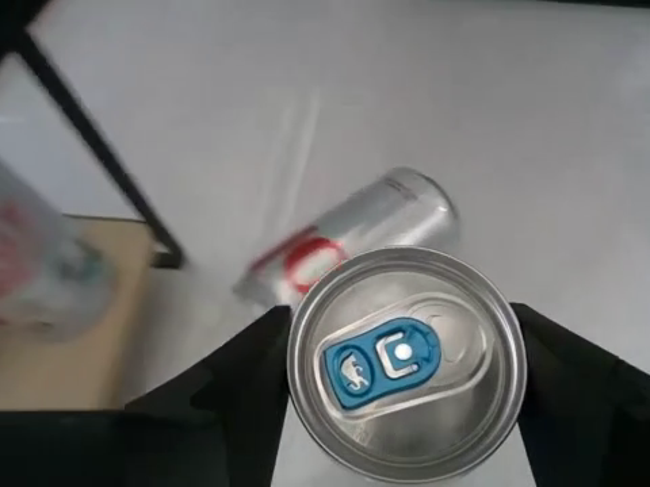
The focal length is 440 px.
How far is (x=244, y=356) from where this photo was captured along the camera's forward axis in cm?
7.7

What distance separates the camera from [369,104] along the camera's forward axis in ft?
1.19

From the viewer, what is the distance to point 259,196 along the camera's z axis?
12.77 inches

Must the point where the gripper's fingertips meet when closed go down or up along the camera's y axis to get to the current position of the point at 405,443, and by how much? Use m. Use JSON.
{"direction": "down", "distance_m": 0.021}

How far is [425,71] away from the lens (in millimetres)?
379

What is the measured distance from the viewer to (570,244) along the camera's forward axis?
0.29 meters

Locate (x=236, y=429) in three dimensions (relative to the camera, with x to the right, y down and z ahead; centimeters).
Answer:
(-1.3, 2.8, 6.6)

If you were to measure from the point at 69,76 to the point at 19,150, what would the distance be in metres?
0.09

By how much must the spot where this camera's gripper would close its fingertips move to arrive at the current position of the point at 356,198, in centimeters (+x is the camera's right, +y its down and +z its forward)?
(0.3, -4.6, 13.8)

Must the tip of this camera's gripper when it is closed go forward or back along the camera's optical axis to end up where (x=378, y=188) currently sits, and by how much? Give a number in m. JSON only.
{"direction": "forward", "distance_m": 0.137}

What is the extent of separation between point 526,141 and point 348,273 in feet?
0.95

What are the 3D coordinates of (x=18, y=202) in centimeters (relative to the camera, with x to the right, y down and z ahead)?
(-11.8, -1.6, 17.3)

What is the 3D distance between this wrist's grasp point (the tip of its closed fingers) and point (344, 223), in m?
0.13

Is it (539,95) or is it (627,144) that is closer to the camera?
(627,144)

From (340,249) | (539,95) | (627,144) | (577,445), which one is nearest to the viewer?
(577,445)

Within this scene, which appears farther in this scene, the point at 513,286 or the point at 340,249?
the point at 513,286

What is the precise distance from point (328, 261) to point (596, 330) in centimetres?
17.5

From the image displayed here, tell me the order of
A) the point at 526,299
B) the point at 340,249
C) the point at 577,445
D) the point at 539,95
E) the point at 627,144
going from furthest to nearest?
the point at 539,95 → the point at 627,144 → the point at 526,299 → the point at 340,249 → the point at 577,445

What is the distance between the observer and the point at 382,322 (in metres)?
0.10

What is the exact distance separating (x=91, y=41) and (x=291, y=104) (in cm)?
21.6

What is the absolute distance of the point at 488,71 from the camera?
0.38 metres

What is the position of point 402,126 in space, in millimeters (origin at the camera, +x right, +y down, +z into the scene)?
(63, -94, 350)

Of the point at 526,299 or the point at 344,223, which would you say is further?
the point at 526,299

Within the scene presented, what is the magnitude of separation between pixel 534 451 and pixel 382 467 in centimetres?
2.9

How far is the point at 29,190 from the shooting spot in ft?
0.60

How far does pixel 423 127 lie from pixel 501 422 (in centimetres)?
29.6

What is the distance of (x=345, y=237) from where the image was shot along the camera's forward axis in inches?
8.92
